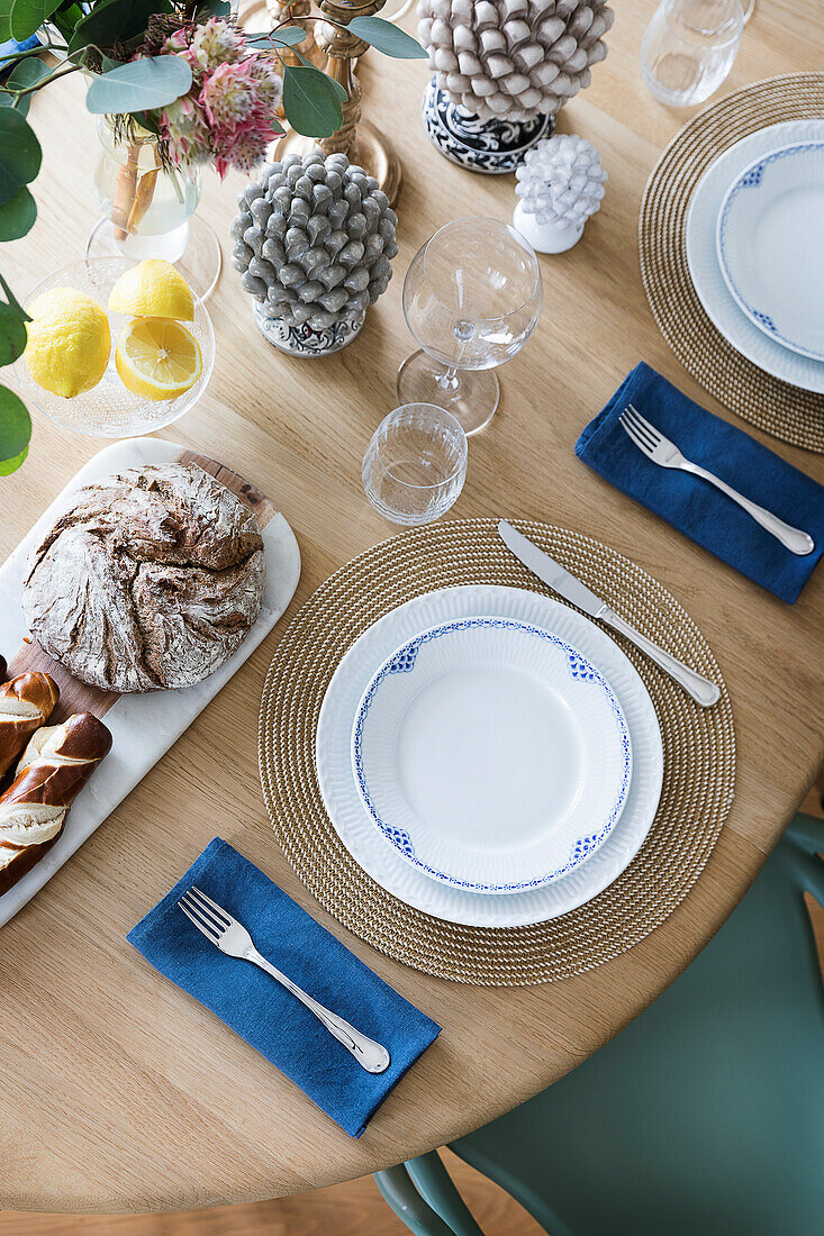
Question: width of the blue floral rim plate at <490, 754>, in centimetres? Just the number.
Answer: 22

Question: I need the width of the rustic bread loaf at <146, 580>. Give it in centimetres. Just the number.
Answer: 18

Question: Width of the white dinner plate at <409, 874> please. Give it in centimetres. Just the number.
Answer: 27

